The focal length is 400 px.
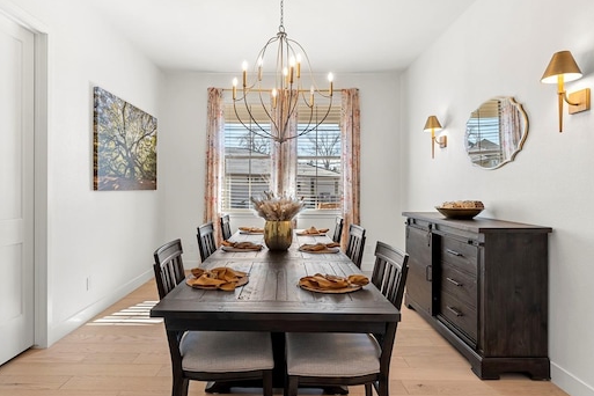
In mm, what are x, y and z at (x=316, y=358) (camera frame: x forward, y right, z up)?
(1803, 85, -705)

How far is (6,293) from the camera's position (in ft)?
8.55

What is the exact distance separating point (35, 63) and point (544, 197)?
11.7 ft

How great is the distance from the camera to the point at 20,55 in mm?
2675

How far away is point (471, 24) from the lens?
3497 mm

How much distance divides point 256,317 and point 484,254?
5.35 feet

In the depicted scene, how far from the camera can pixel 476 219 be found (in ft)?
10.3

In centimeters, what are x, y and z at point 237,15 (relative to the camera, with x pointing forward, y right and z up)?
(360, -55, 169)

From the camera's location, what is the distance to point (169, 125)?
550 centimetres

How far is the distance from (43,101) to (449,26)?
3.66 metres

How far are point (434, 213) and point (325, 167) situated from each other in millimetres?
2053

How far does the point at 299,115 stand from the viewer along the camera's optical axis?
549cm

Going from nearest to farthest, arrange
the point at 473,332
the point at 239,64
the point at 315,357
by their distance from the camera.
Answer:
the point at 315,357
the point at 473,332
the point at 239,64

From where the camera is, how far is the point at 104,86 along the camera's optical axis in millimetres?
3686

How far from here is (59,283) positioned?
3.01 meters

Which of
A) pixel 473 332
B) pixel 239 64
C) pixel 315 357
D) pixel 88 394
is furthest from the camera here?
pixel 239 64

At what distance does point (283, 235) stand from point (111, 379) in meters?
1.40

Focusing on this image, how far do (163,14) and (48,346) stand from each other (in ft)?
9.57

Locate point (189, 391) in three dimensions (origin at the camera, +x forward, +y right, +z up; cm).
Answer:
(236, -63, -113)

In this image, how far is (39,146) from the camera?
110 inches

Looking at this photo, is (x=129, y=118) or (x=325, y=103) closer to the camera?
(x=129, y=118)

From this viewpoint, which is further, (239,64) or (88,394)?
(239,64)

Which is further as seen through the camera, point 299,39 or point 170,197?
point 170,197
